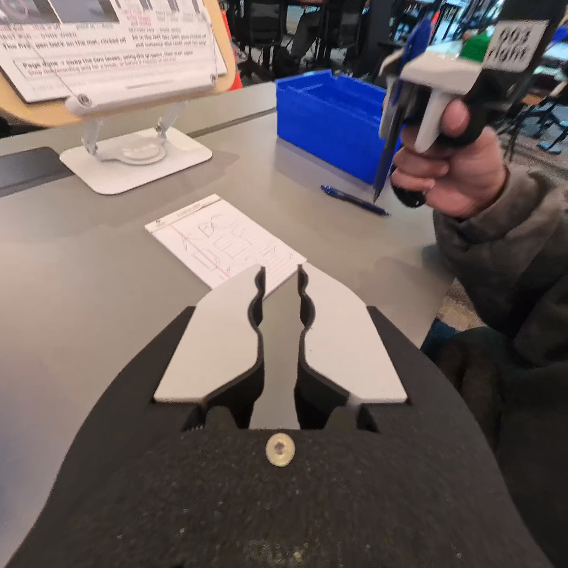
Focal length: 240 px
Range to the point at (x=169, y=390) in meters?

0.064

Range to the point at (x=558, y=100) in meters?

2.601

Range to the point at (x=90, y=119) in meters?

0.293

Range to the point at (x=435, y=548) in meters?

0.038

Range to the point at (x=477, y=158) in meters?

0.225

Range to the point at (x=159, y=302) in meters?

0.282

